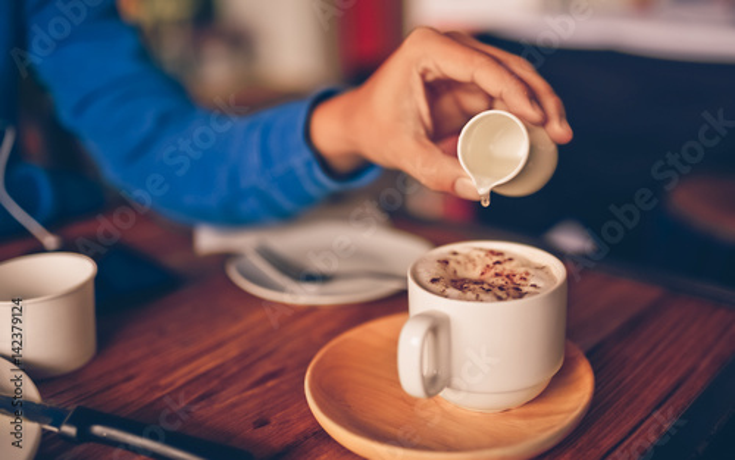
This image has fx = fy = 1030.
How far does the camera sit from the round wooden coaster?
522 millimetres.
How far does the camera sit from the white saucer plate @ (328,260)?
745 millimetres.
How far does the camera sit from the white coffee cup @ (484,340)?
510 millimetres.
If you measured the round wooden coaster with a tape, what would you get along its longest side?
141 millimetres.
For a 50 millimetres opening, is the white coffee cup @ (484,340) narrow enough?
No.
